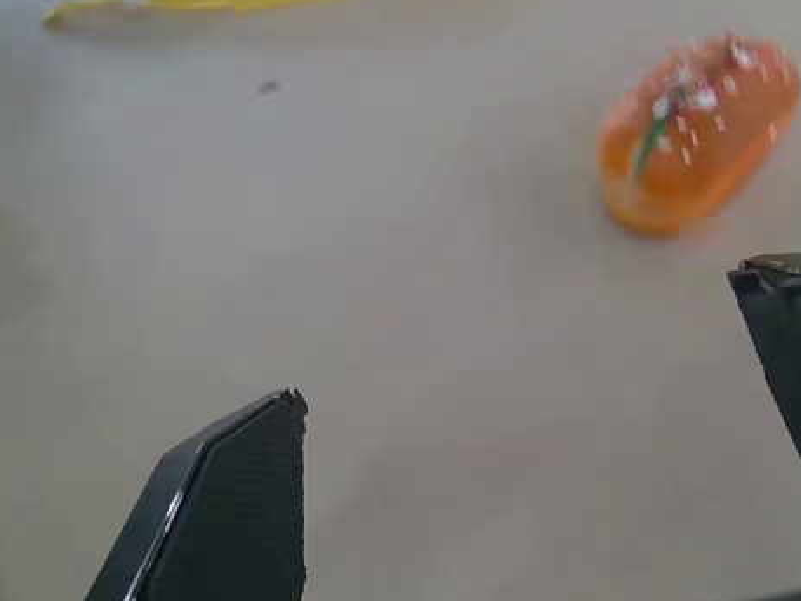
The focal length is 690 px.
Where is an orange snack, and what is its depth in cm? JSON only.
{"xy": [687, 136], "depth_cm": 20.3}
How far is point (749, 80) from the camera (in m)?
0.210
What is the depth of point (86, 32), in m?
0.307
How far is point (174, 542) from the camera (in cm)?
6.8
